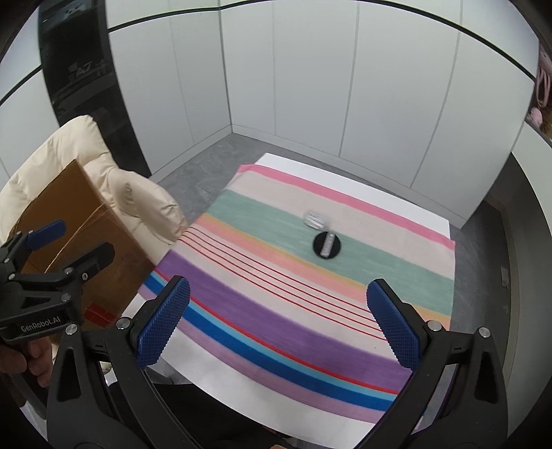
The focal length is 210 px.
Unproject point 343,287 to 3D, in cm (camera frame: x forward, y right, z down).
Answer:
(33.0, 11.1, 11.7)

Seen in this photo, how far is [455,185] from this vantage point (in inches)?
32.36

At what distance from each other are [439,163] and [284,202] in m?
0.921

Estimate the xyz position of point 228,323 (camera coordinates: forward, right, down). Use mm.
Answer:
(295, -75, 163)

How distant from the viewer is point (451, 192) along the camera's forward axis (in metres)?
0.860

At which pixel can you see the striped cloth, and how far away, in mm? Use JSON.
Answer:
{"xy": [311, 294], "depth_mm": 325}

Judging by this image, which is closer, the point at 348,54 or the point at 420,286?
the point at 420,286

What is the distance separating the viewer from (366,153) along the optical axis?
1080 millimetres

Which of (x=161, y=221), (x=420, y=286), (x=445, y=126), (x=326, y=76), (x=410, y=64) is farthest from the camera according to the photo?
(x=326, y=76)

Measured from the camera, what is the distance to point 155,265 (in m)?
0.389

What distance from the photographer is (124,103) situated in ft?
2.538

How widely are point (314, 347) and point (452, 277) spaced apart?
1.057 ft

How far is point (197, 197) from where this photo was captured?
3.697ft

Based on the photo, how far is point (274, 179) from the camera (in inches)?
19.89

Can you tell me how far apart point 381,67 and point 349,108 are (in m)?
0.298

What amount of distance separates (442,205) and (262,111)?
1275 mm

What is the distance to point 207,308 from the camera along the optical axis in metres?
0.308

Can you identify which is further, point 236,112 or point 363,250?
point 236,112
